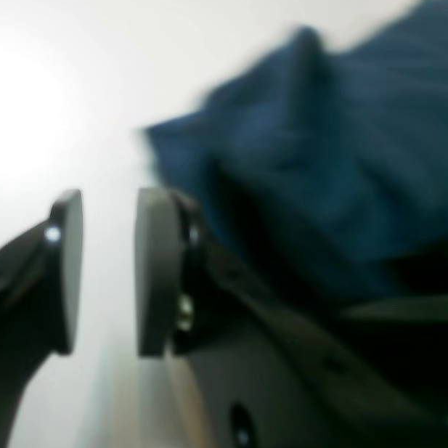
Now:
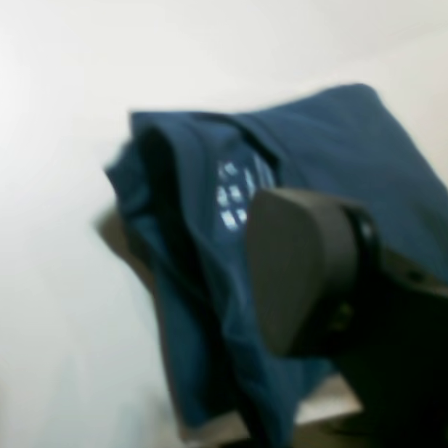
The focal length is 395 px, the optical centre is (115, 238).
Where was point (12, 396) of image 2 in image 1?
out of view
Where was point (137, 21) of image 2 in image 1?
[148, 15]
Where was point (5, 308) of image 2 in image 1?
[54, 382]
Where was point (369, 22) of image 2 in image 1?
out of view
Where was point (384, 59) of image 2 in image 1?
out of view
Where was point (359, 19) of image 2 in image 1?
out of view
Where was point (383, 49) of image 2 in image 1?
out of view
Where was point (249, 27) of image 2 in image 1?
out of view
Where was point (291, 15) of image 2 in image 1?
out of view
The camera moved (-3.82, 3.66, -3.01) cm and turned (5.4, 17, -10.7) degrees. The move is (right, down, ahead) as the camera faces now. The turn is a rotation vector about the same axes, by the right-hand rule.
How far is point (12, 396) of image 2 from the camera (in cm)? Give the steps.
Match in image 1: out of view, so can't triangulate
Depth by eye ≈ 17.8 cm
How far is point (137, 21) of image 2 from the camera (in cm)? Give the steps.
Match in image 1: (148, 15)
Lens distortion: small
Corrected for the turn = (148, 15) rotated by (-5.4, -17, 10.7) degrees = (68, 60)
Disparity in x = 68 - 137 = -69 px
Pixels from centre = 68 - 115 = -47 px
Depth = (focal length · move right - pixels from centre · move ahead) / disparity = (395 · (-3.82) - (-47) · (-3.01)) / (-69) = (-1508.9 - 141.47) / (-69) = -1650.37 / (-69) = 23.9 cm
